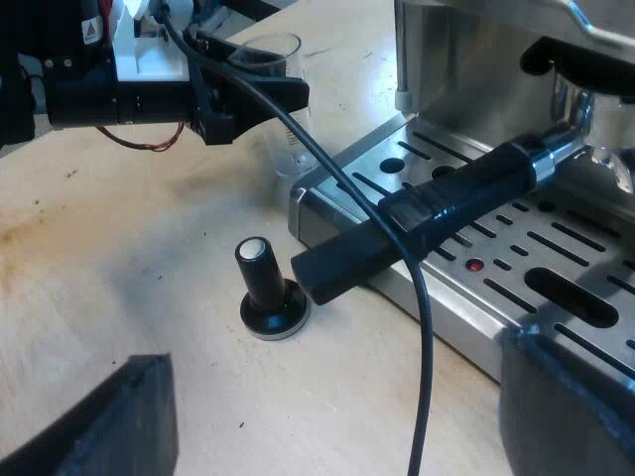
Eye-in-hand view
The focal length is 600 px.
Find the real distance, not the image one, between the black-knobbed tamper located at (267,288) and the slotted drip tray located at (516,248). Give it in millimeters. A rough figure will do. ~164mm
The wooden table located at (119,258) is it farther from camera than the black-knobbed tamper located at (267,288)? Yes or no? yes
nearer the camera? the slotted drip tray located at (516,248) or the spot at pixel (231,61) the slotted drip tray located at (516,248)
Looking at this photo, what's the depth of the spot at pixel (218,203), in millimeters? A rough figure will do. ~547mm
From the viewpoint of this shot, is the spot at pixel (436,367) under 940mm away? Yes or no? yes
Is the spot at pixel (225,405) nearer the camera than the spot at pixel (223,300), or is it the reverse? the spot at pixel (225,405)
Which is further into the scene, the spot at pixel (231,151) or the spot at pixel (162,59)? the spot at pixel (231,151)
